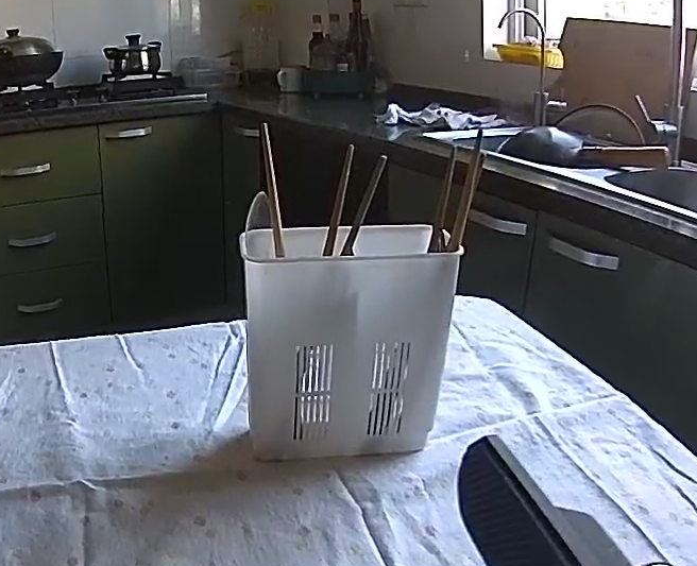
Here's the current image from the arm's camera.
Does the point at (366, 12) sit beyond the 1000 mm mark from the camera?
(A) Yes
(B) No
A
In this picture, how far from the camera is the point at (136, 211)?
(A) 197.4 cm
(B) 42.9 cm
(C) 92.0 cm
A
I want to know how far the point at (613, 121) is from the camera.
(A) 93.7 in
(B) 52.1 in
B
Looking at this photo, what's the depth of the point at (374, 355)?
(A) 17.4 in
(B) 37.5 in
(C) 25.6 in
A
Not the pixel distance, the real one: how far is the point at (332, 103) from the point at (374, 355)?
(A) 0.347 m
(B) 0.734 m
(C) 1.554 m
C
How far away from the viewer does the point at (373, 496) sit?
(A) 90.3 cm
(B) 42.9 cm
B
